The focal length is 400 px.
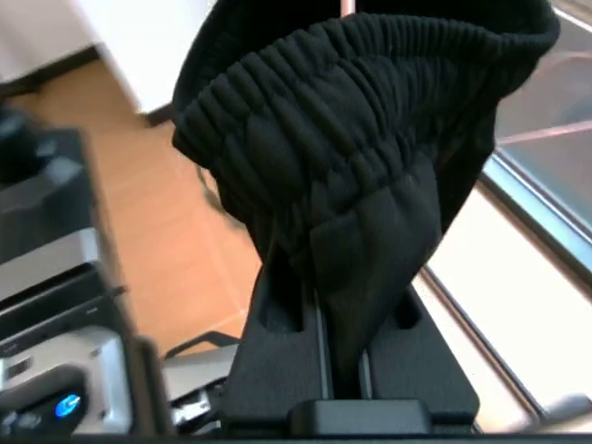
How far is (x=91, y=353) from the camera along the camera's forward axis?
390 mm

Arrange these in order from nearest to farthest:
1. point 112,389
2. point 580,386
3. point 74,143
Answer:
point 112,389 → point 74,143 → point 580,386

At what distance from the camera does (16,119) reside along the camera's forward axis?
0.47 meters

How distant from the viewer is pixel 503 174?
4.345ft

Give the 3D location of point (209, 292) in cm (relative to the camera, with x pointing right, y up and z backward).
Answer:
(-28.6, -23.5, -132.3)

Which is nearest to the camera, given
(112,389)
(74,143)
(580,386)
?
(112,389)

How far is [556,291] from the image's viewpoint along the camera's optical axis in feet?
3.64

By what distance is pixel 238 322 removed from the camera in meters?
1.25

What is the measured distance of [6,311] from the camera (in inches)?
16.74

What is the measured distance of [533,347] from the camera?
1054 mm

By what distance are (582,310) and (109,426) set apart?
1.19 meters

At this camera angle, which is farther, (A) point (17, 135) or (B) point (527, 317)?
(B) point (527, 317)

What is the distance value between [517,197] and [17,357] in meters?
1.33

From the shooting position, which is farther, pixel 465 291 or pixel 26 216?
pixel 465 291

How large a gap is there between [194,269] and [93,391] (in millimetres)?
1029

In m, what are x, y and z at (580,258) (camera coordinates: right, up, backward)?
(0.812, -0.104, -1.136)

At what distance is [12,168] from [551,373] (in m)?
1.22

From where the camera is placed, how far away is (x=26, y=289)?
427 mm

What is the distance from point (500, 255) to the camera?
119.6cm

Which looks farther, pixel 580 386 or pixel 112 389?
pixel 580 386

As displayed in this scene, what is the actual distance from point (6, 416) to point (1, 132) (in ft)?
1.01

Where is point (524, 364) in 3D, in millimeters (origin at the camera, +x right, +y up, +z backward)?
(598, -372, -1038)

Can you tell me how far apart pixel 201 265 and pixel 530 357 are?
1023 millimetres
